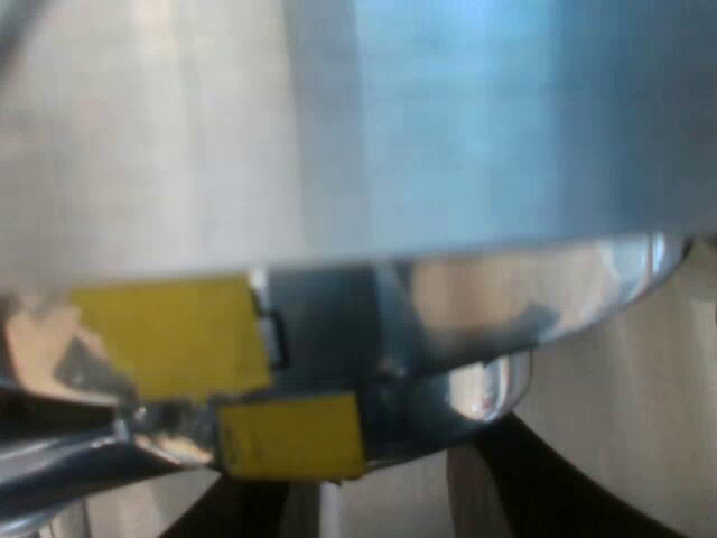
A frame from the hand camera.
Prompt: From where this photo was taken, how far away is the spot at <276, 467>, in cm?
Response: 8

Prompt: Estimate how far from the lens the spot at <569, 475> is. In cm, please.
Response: 7

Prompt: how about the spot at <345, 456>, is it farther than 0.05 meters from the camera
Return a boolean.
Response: True

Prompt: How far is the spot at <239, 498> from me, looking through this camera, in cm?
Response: 7

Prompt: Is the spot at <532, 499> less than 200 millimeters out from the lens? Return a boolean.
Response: True

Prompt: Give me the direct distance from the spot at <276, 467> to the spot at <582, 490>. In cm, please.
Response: 3

